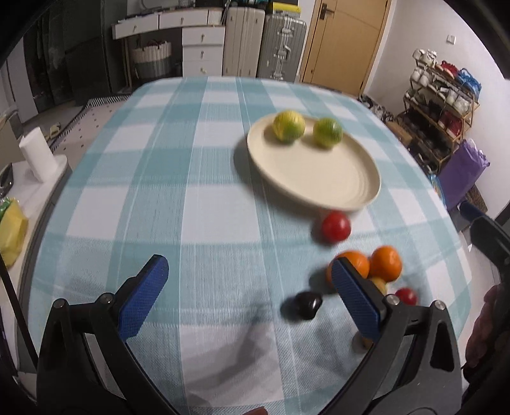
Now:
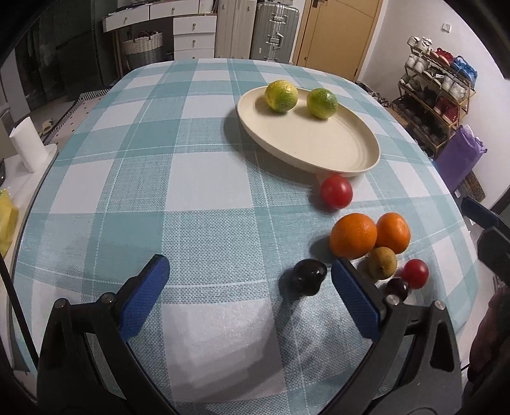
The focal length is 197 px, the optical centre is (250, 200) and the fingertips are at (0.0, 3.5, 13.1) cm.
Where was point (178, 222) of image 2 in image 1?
[193, 253]
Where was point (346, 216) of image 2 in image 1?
[343, 253]
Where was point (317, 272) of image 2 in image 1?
[314, 302]
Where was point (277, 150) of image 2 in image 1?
[283, 186]
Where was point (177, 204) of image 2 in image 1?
[191, 235]
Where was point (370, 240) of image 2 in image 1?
[362, 275]
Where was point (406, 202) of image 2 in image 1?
[403, 230]
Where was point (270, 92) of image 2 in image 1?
[278, 122]
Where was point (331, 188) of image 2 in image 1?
[331, 224]
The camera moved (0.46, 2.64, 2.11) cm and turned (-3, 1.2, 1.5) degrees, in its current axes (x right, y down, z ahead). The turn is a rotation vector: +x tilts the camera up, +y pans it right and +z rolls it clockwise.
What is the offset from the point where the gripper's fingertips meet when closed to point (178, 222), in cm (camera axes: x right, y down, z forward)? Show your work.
Match in image 1: (193, 253)
Lens distortion: too large to triangulate
Estimated depth ≈ 17.0 cm
Right of the camera ≈ -6.6 cm
Down from the camera ≈ 2.0 cm
From the fingertips = (right, down, depth) - fingertips = (-6.6, 2.0, 17.0) - (0.0, 3.5, 13.1) = (-6.6, -1.5, 3.9) cm
Between the fingers? no
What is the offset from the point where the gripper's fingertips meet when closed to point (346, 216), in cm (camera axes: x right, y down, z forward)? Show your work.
Match in image 1: (343, 253)
Lens distortion: too large to triangulate
Estimated depth ≈ 15.2 cm
Right of the camera ≈ 8.2 cm
Down from the camera ≈ 1.4 cm
From the fingertips = (right, down, depth) - fingertips = (8.2, 1.4, 15.2) - (0.0, 3.5, 13.1) = (8.2, -2.1, 2.1) cm
Between the fingers? no
